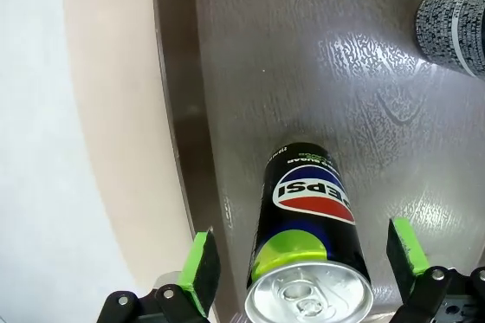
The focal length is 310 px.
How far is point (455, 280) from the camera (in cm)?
8.6
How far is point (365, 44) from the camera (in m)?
0.189
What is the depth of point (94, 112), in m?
0.214
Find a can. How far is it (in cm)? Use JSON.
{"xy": [308, 286], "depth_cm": 11.0}
